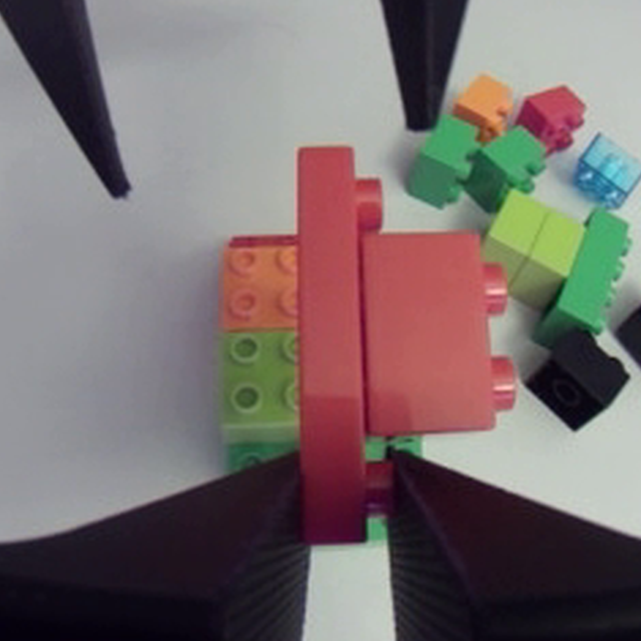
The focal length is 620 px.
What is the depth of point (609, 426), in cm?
24.9
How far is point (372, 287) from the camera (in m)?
0.118
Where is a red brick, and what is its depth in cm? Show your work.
Position in the image: (429, 334)
Opposite edges: (432, 234), (438, 433)
Size in pixels = sqrt((438 - 432)^2 + (433 - 234)^2) = 199 px
True size: about 3.8 cm
Depth = focal length * true size / size in pixels = 620 * 3.8 / 199 = 11.8 cm
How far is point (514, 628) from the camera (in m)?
0.045
